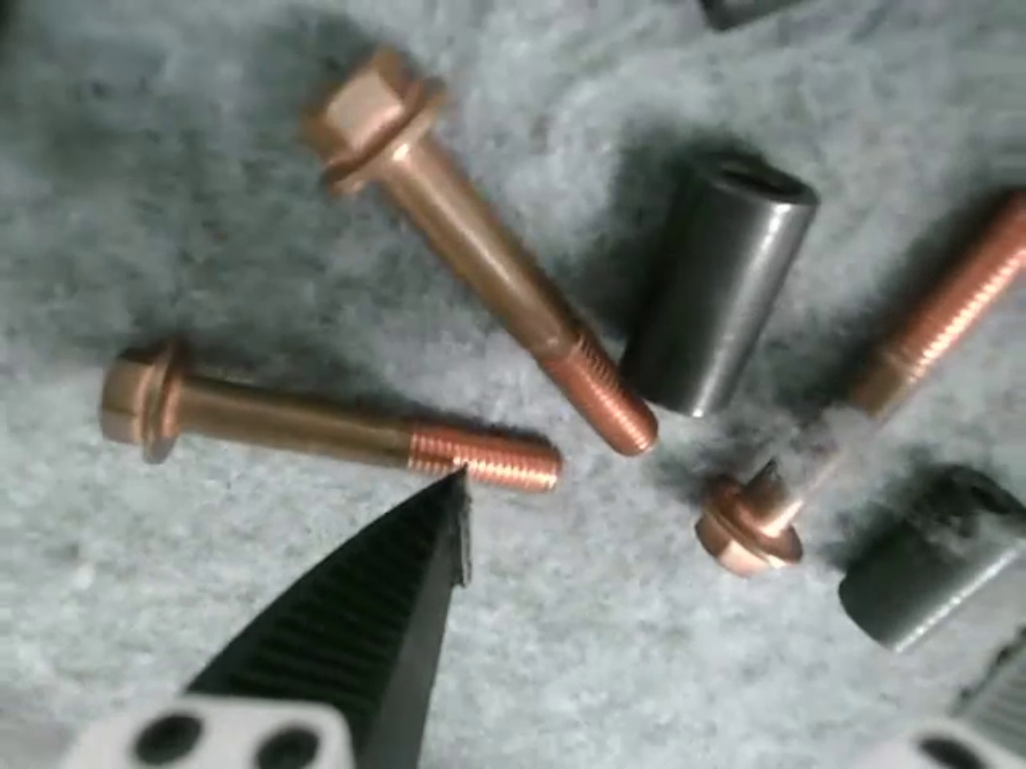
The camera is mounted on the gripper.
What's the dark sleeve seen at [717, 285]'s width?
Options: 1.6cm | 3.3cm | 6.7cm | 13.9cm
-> 1.6cm
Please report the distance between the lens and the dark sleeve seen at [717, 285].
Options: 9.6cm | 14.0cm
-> 9.6cm
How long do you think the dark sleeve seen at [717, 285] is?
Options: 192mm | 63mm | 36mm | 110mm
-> 36mm
